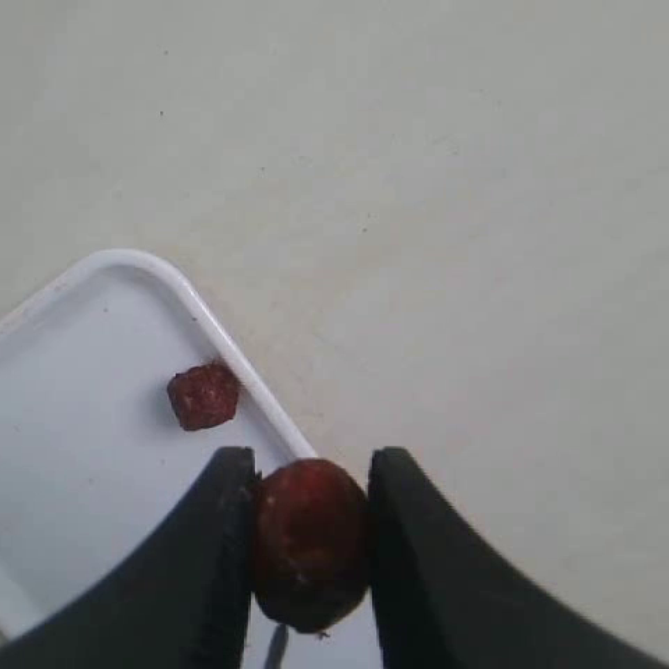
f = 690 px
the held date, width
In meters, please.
0.018 m.

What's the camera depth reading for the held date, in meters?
0.104 m.

